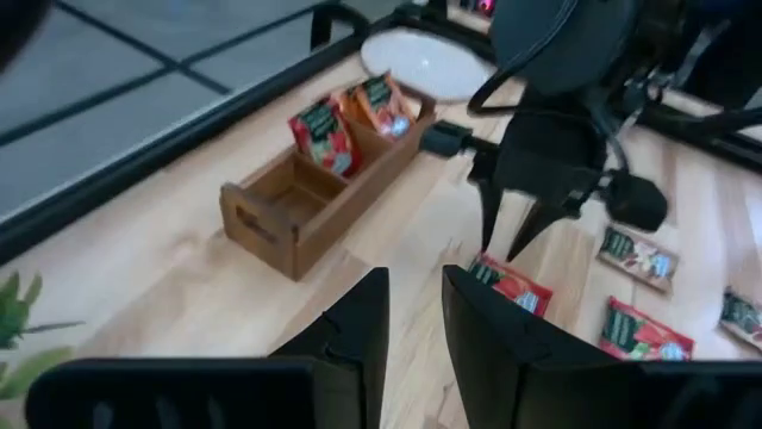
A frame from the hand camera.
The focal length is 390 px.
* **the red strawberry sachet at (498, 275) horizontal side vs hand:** right
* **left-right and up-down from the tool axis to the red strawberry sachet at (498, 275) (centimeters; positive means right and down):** (9.4, 11.4)
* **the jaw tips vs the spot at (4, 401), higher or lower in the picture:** higher
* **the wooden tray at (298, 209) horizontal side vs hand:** left
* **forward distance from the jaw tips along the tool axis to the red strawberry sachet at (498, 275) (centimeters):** 21.7
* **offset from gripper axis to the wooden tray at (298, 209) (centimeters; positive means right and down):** (-9.0, 5.9)
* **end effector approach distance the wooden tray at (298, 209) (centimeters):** 24.4
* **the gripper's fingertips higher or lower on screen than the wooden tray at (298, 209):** lower
